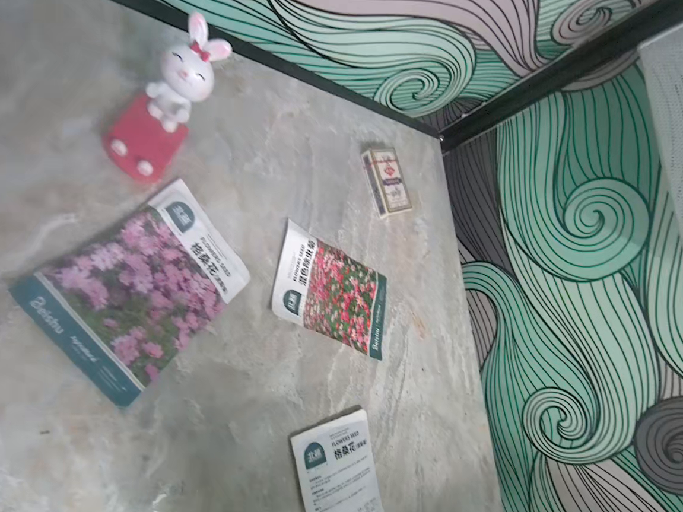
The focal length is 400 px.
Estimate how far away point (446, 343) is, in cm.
61.9
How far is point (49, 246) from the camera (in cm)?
30.4
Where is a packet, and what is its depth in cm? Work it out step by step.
Position in the image: (326, 291)
Opposite edges: (317, 331), (349, 257)
Size in the image = √((349 − 317)² + (331 − 257)²) = 81 px
Actual size ≈ 10.2 cm
Depth = focal length × actual size ÷ size in the image = 400 × 10.2 ÷ 81 = 50.4 cm
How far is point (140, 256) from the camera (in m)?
0.34
